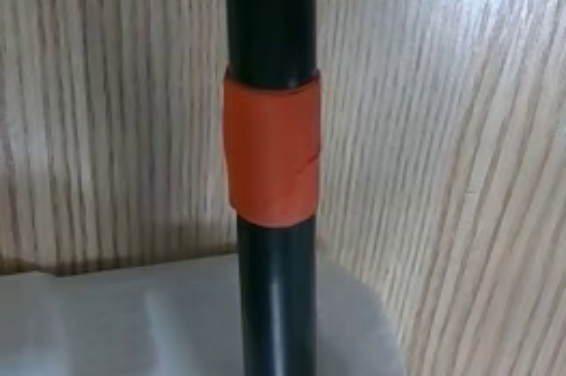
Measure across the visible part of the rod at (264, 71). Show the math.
Actual size ≈ 1.1 cm
Edges: (226, 72), (317, 71)
Apparent size = sqrt((317 - 226)^2 + (72 - 71)^2) = 91 px
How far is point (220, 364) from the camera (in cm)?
14.6
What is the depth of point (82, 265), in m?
0.149
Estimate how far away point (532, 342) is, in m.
0.203
